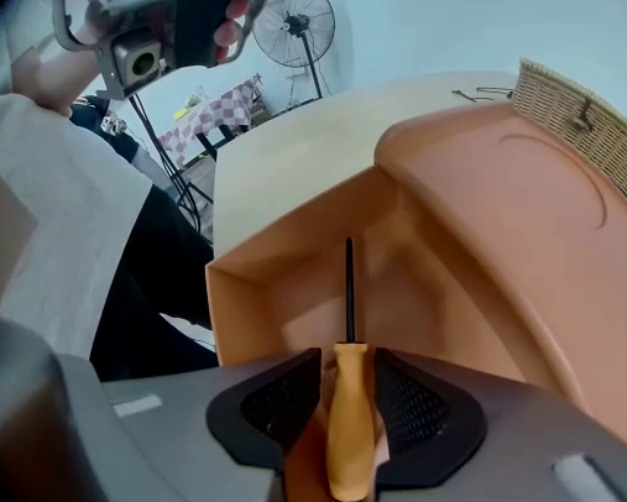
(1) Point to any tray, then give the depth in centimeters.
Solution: <286, 272>, 14.4 cm
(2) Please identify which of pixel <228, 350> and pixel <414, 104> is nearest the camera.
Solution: Of pixel <228, 350> and pixel <414, 104>, the lower depth value goes to pixel <228, 350>.
